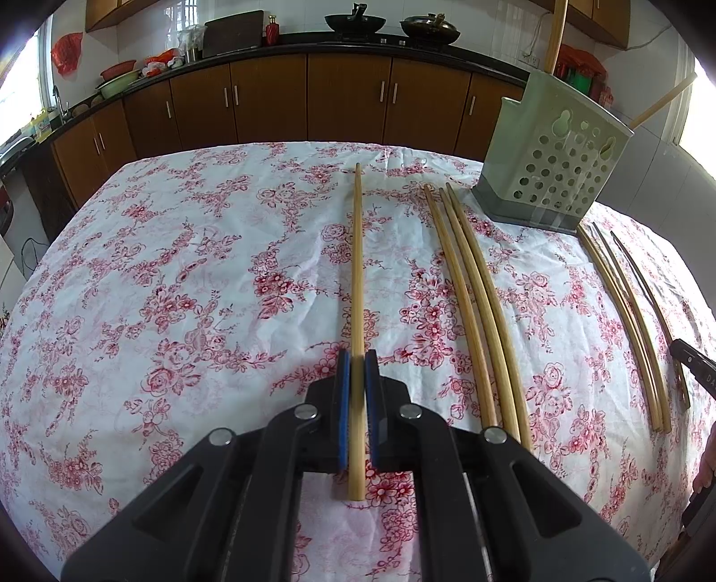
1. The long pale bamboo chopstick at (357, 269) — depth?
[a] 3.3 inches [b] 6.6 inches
b
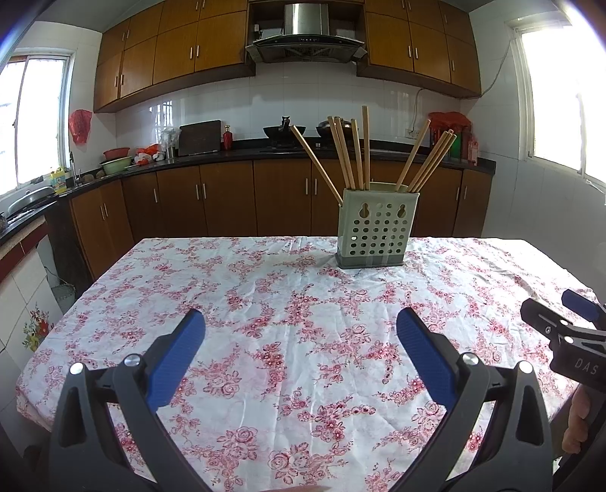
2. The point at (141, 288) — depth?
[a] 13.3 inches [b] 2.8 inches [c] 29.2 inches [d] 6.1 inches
a
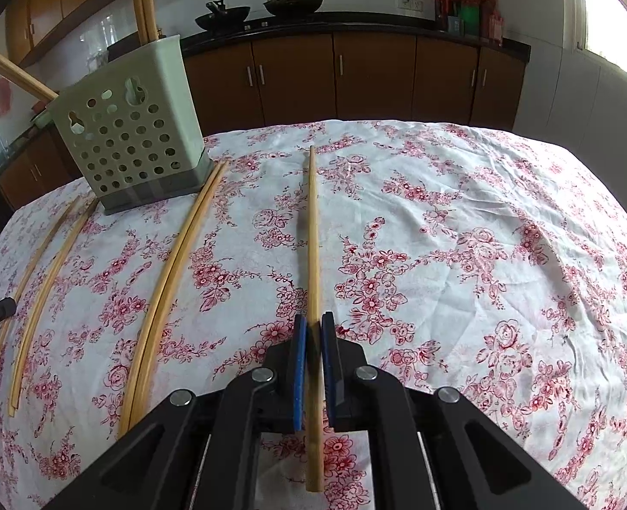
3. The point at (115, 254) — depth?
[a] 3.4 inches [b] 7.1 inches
b
